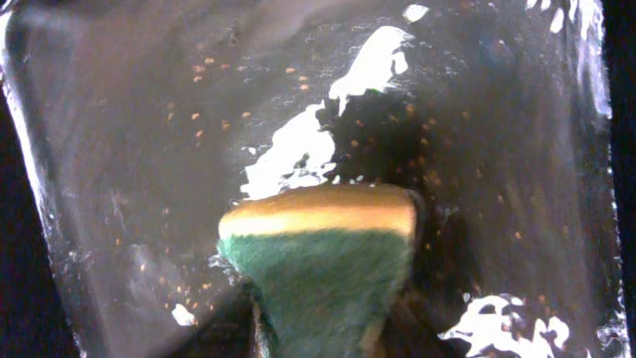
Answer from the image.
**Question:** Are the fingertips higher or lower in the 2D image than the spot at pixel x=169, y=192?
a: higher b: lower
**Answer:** b

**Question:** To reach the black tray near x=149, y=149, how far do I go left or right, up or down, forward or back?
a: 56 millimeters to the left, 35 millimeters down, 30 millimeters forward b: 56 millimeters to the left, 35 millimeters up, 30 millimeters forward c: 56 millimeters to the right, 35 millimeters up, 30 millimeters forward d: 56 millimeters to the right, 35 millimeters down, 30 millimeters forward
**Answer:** b

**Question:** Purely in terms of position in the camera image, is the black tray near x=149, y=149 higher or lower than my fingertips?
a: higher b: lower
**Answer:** a

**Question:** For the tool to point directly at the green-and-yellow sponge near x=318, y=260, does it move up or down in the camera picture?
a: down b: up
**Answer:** b

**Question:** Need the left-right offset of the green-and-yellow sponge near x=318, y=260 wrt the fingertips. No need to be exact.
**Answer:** 1 millimeter to the right

